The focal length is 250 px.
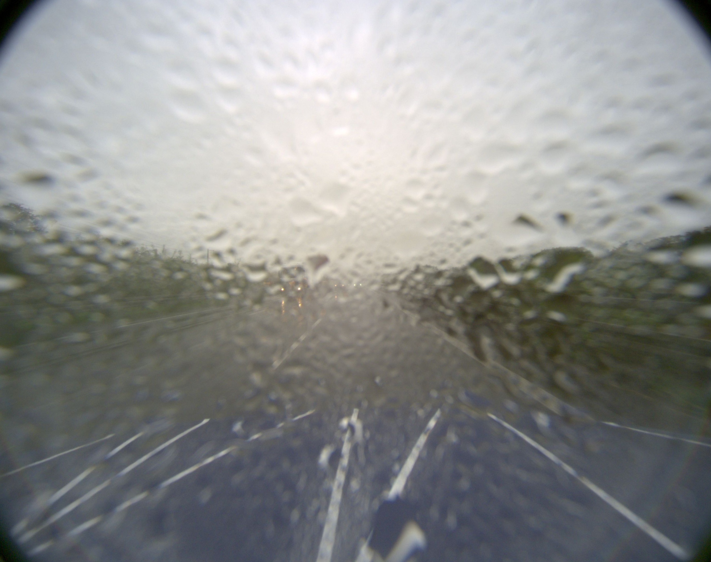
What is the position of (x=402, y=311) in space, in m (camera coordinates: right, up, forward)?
(2.42, -1.44, 13.28)

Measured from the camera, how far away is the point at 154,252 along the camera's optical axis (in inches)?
1031

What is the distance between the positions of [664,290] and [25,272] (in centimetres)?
2752

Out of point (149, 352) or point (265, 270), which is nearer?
point (149, 352)

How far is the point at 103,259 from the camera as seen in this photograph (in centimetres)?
2060

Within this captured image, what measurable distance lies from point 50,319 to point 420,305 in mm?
17241

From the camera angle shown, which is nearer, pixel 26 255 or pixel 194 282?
pixel 26 255

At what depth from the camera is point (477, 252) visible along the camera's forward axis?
8.07 ft

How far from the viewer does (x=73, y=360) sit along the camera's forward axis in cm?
567

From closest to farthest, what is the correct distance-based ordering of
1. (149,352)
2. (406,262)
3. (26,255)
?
(406,262)
(149,352)
(26,255)

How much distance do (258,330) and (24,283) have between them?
14.5 m

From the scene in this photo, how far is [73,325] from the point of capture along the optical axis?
10757mm

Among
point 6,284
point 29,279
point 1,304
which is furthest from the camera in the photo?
point 29,279

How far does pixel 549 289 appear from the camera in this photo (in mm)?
5993

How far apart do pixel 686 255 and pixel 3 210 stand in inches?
4535

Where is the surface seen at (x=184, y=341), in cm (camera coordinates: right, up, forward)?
(-495, -164, 716)

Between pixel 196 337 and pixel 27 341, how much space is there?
7.54 meters

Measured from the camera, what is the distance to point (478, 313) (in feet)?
27.0

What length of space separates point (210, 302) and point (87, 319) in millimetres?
8901

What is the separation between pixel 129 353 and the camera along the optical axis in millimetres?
6125

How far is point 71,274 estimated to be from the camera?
15.6 m

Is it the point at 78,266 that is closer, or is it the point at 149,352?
the point at 149,352

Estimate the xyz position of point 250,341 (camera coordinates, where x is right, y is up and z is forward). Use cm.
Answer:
(-303, -163, 708)
